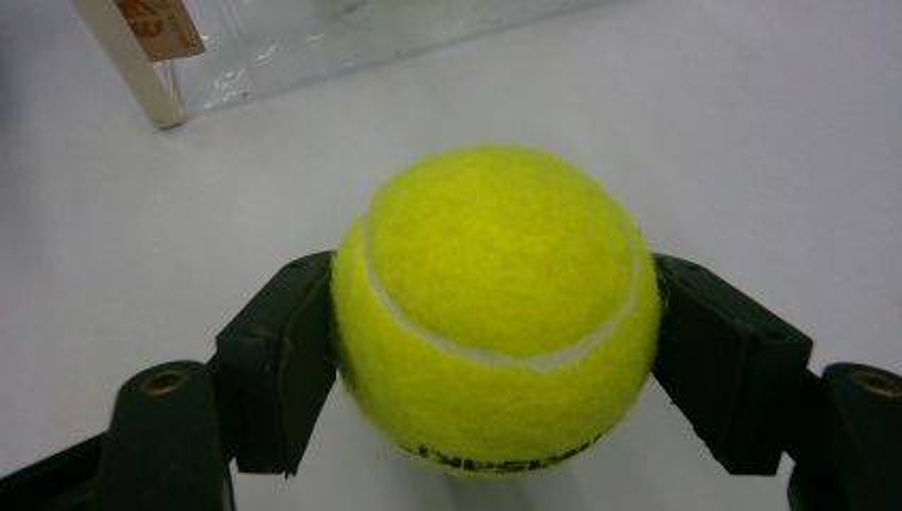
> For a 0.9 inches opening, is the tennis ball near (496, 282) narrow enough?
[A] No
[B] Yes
[A] No
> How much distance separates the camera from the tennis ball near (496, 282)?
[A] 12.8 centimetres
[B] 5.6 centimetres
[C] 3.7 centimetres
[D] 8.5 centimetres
[B] 5.6 centimetres
